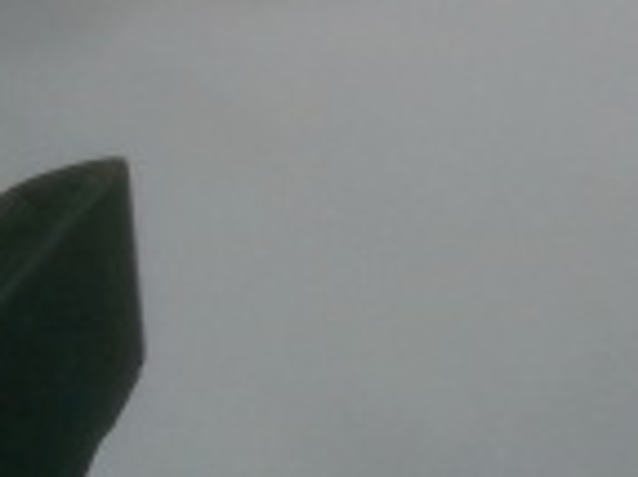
Looking at point [559, 149] and point [216, 430], the one further back is point [559, 149].
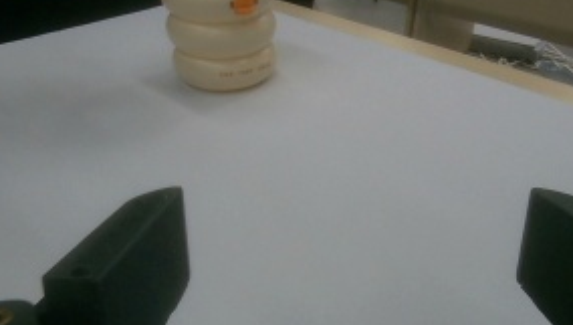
Looking at point [434, 37] and point [11, 321], the one further back is point [434, 37].
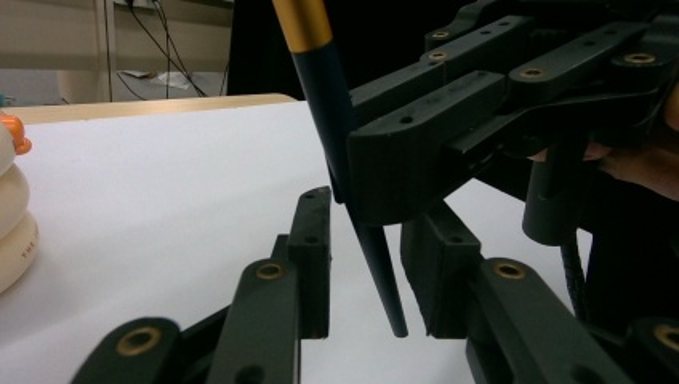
Looking at point [192, 36] and point [470, 124], the one further back is point [192, 36].
